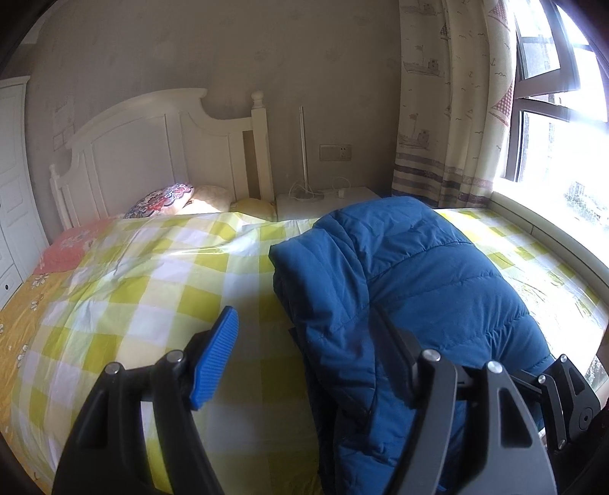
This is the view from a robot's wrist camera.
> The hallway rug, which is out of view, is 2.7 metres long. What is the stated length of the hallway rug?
The stated length of the hallway rug is 2.7 metres.
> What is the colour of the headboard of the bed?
The headboard is white.
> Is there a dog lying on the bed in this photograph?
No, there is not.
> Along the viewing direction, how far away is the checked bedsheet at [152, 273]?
29.9 centimetres from the camera.
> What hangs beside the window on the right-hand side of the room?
A light-coloured patterned curtain hangs beside the window.
